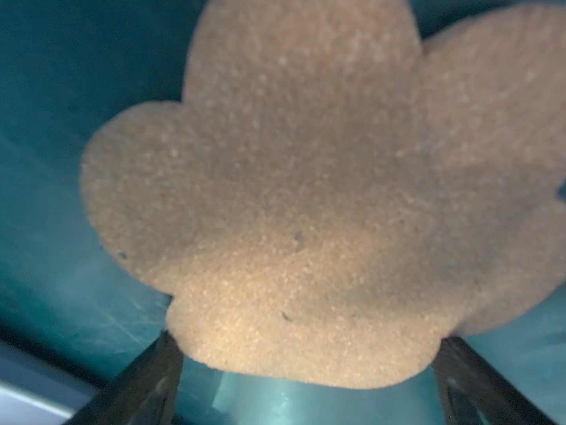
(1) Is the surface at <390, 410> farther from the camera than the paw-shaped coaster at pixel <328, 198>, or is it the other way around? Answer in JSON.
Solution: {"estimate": "surface at <390, 410>"}
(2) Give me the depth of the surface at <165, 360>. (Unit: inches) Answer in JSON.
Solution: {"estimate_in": 3.4}
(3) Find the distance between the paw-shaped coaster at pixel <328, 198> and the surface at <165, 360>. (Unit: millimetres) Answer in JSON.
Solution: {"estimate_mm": 68}
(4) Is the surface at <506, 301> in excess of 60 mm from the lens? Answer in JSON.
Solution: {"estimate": true}
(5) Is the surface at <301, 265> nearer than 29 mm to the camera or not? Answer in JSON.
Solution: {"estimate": false}
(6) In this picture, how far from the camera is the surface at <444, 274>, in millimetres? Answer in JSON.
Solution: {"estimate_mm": 73}
